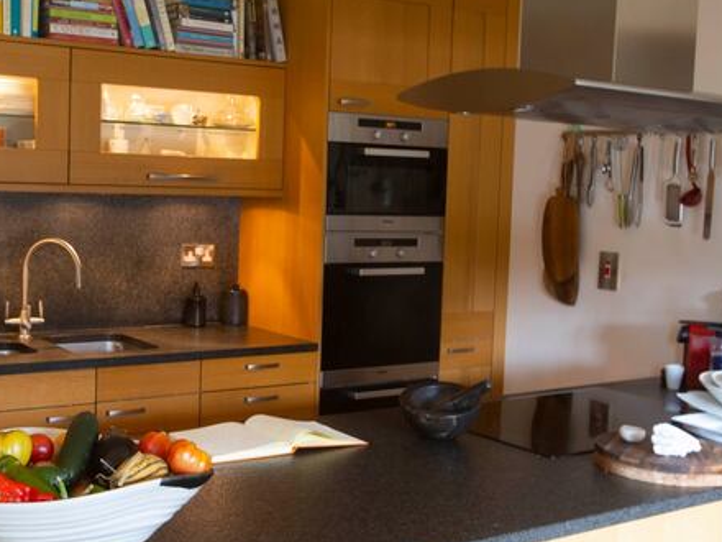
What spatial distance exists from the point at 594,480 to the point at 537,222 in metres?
2.37

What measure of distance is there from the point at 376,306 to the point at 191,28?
1.31 metres

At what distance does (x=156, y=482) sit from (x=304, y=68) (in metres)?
2.86

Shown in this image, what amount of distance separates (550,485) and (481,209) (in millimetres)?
2461

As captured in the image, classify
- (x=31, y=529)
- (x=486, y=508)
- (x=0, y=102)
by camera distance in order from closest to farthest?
(x=31, y=529) < (x=486, y=508) < (x=0, y=102)

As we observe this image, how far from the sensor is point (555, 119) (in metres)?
2.80

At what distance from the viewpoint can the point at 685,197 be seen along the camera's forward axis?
12.5 ft

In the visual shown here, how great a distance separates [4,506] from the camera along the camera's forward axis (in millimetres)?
1408

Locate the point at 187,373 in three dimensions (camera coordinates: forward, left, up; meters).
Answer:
(3.69, 0.61, -0.36)

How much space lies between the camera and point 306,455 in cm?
233

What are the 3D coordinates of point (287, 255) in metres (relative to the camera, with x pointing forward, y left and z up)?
(4.22, 0.29, 0.06)

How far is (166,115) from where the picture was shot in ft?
13.0

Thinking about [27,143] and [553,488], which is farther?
[27,143]

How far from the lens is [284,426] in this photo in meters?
2.48

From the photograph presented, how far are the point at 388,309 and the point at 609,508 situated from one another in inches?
89.2

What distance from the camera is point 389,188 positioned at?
4.25 m

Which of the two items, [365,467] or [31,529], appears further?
[365,467]

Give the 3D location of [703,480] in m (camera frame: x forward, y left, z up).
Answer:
(2.26, -0.71, -0.44)

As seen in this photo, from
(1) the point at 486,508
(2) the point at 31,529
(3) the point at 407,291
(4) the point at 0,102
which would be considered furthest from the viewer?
(3) the point at 407,291

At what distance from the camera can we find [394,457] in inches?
93.1

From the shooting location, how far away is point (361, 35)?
409 cm

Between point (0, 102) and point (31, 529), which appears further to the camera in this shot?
point (0, 102)

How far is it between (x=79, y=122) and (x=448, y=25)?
1602mm
